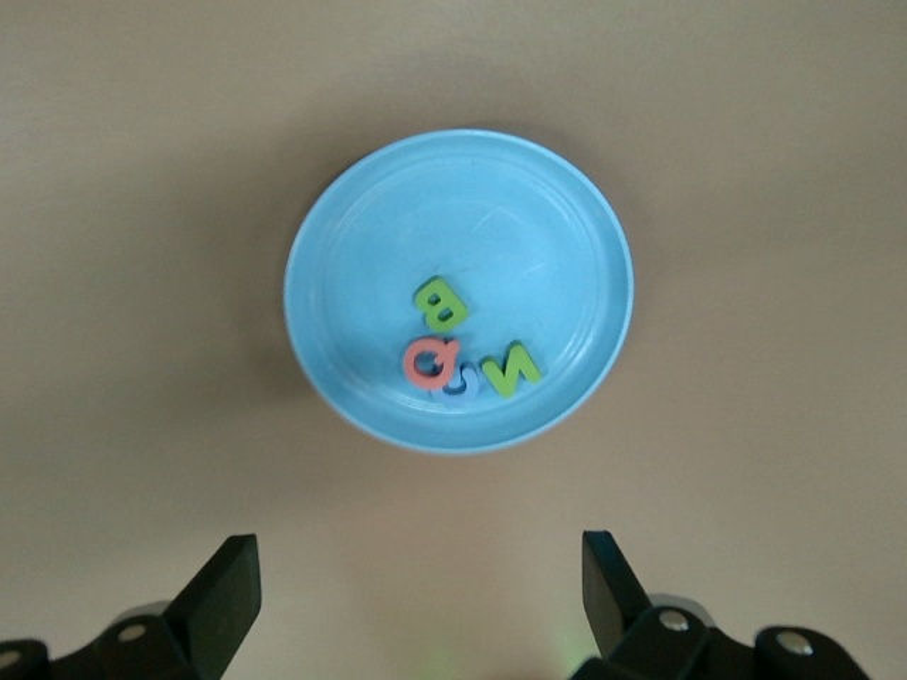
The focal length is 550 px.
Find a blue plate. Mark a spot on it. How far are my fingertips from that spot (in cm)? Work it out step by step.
Where the fingertips would meet: pixel (420, 541), depth ≈ 16.4 cm
Blue plate: pixel (476, 208), depth ≈ 30.7 cm
Forward = object depth − fingertip depth = 30.7 − 16.4 = 14.3 cm
Right of the fingertips ≈ 2.2 cm
Down from the fingertips ≈ -13.4 cm
Straight-line distance = √(forward² + right² + down²) = √(14.3² + 2.2² + (-13.4)²) = 19.7 cm
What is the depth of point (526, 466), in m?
0.396
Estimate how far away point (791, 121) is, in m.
0.300
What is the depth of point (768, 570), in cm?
46.1
